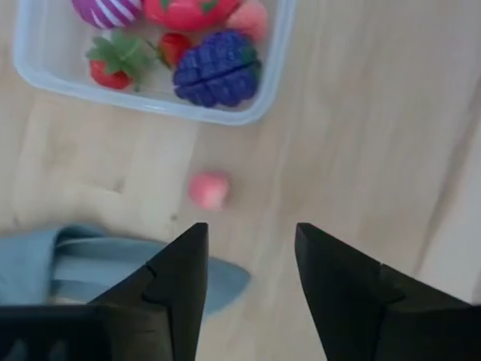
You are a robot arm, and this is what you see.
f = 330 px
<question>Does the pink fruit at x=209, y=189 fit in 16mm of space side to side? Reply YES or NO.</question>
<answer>NO</answer>
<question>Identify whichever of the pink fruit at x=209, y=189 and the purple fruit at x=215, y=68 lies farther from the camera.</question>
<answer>pink fruit</answer>
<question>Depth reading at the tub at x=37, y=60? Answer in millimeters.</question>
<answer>217</answer>
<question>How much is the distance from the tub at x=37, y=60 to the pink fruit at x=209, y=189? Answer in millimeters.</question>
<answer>146</answer>
